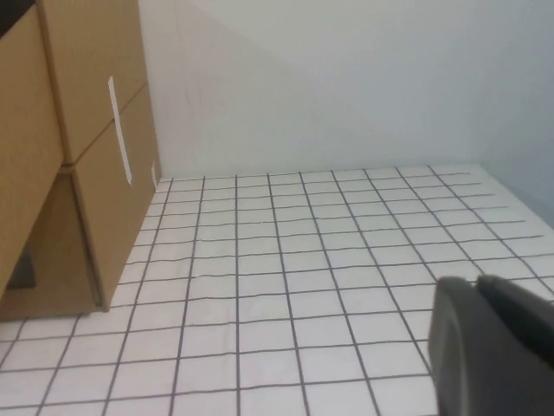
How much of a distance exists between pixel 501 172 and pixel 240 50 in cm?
43.3

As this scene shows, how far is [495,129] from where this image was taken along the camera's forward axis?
0.77m

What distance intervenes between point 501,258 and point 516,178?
320mm

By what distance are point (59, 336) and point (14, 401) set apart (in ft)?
0.25

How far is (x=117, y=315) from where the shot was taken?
48.0 cm

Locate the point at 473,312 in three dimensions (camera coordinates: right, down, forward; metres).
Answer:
(0.036, 0.017, 0.092)

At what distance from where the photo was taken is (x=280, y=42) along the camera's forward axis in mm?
708

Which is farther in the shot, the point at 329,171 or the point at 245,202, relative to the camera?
the point at 329,171

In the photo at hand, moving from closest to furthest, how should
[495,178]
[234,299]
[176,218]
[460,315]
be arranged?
[460,315] < [234,299] < [176,218] < [495,178]

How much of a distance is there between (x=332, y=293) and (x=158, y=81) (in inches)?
16.11

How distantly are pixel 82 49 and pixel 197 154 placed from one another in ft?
1.09

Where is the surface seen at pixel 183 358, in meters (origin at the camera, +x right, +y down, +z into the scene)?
(-0.069, 0.116, 0.422)

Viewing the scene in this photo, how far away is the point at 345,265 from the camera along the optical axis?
21.22 inches

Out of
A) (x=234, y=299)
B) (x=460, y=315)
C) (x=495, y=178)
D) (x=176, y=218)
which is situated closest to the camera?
(x=460, y=315)

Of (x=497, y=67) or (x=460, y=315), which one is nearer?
(x=460, y=315)

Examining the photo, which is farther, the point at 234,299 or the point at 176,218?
the point at 176,218

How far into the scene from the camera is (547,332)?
0.282ft

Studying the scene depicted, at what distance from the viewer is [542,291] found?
48.5 centimetres

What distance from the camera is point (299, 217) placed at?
64.6cm

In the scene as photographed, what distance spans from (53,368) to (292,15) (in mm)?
513

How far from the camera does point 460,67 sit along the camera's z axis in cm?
73.0

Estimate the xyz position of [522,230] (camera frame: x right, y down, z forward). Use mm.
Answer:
(282, 19, 591)

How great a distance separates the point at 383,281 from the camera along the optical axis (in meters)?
0.51
